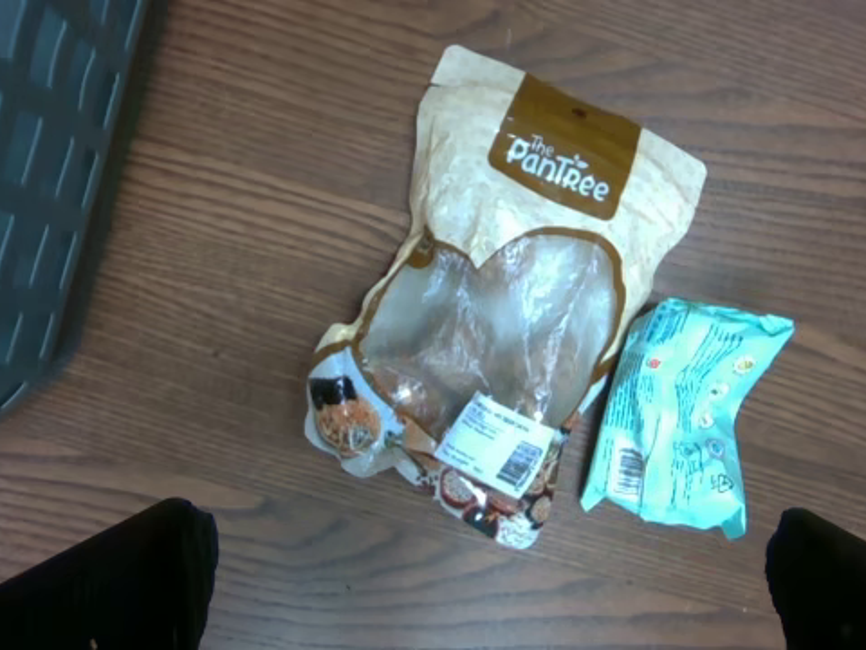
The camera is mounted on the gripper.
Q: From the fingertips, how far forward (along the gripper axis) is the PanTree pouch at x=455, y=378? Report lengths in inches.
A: 6.6 inches.
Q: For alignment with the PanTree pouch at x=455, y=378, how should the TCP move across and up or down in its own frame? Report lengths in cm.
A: Left by 1.5 centimetres, then down by 7.2 centimetres.
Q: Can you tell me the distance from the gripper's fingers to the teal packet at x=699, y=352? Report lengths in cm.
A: 22.0 centimetres.
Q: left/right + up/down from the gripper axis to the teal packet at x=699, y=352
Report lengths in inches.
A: Right by 4.1 inches, then down by 2.6 inches.
